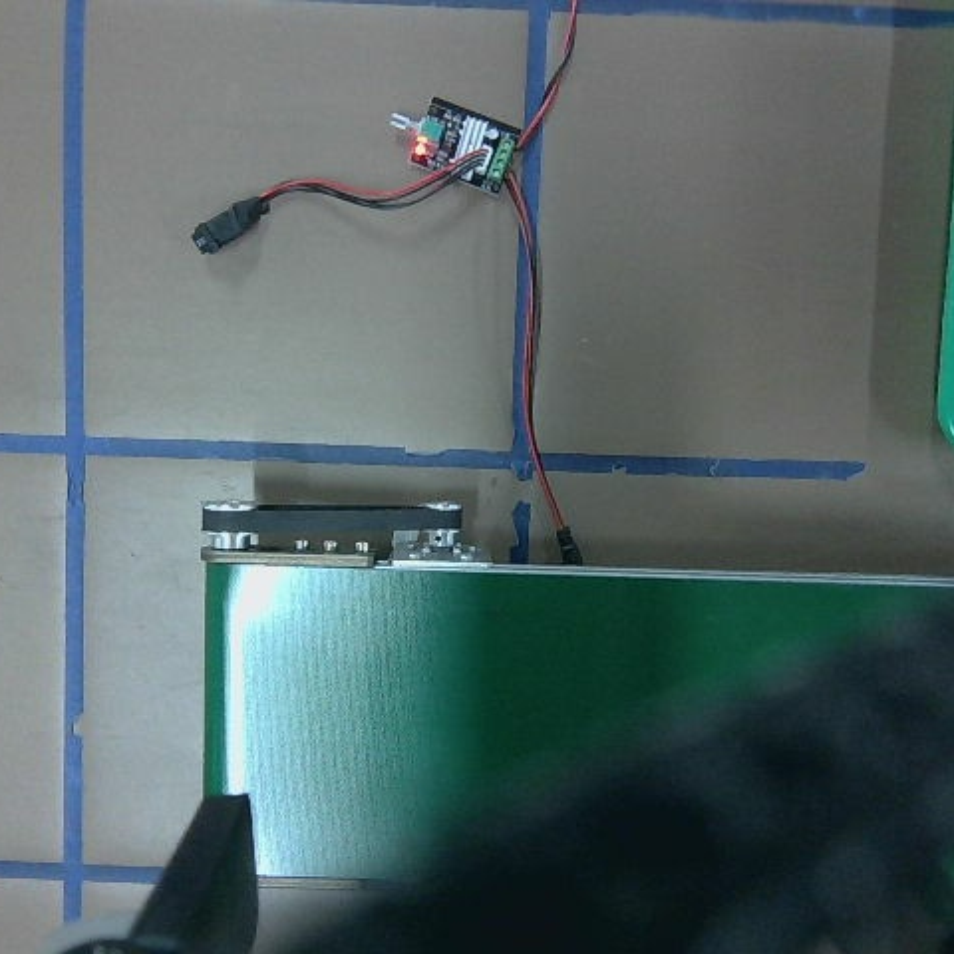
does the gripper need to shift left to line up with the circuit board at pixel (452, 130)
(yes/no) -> Yes
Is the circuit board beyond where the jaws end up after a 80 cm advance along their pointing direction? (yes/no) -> No
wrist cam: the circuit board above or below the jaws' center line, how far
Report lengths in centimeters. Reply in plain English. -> Moving 20.1 cm up aligns it.
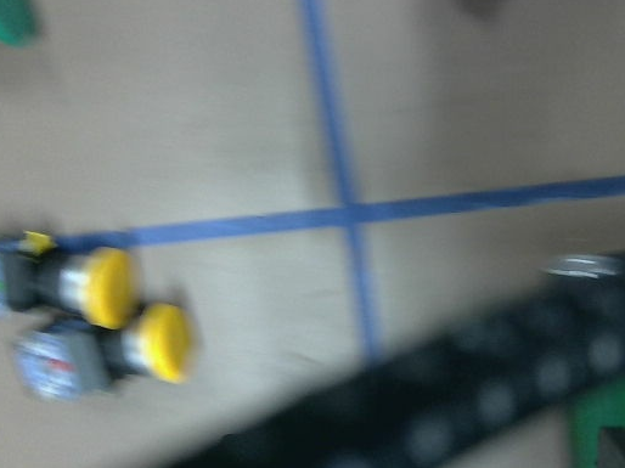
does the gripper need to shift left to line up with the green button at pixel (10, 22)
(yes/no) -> Yes
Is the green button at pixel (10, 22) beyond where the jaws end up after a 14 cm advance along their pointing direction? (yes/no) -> No
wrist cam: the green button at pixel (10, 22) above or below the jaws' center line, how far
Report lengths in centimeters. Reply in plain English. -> Moving 14.5 cm up aligns it.
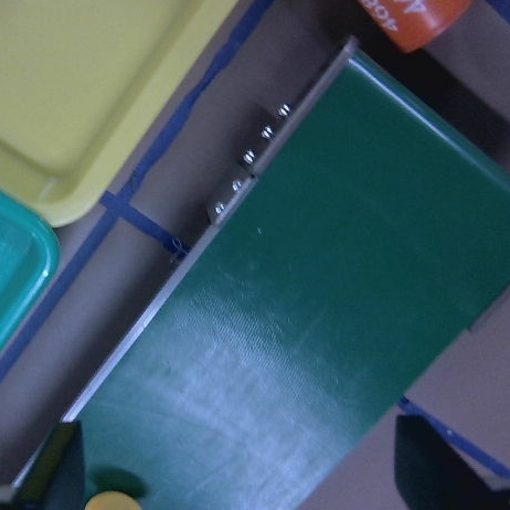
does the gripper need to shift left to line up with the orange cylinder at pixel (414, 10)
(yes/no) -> No
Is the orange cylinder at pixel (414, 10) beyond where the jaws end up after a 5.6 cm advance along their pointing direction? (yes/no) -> Yes
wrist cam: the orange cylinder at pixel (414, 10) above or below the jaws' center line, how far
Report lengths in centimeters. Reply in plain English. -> Moving 16.7 cm up aligns it.
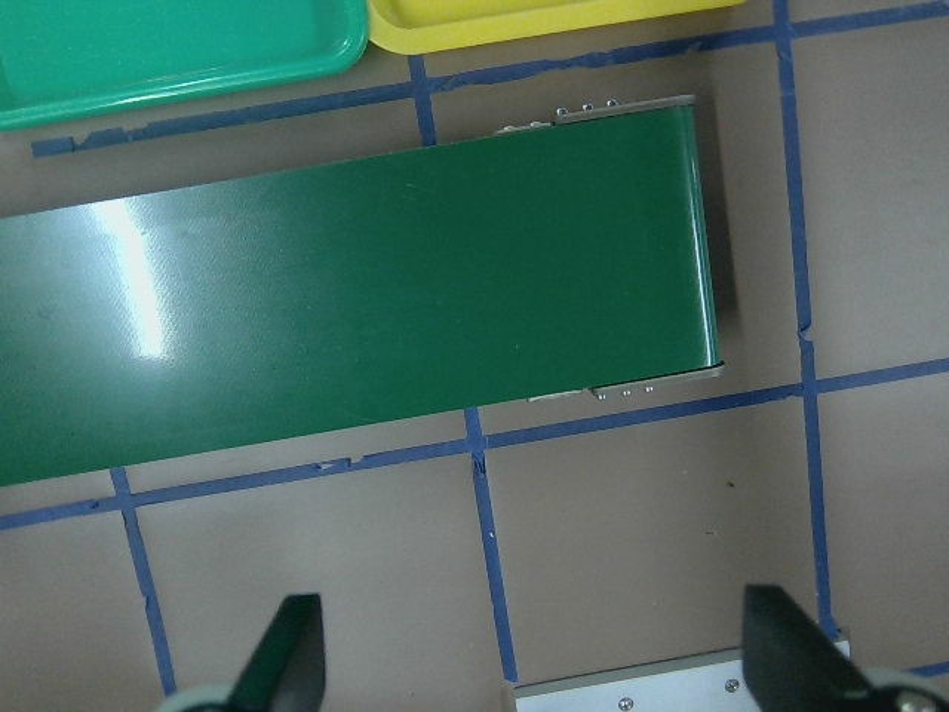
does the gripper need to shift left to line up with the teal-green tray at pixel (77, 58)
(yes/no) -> Yes
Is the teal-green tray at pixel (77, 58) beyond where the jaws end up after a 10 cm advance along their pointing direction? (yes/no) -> Yes
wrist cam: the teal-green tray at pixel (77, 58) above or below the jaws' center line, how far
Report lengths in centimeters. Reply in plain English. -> Moving 21.1 cm up aligns it.
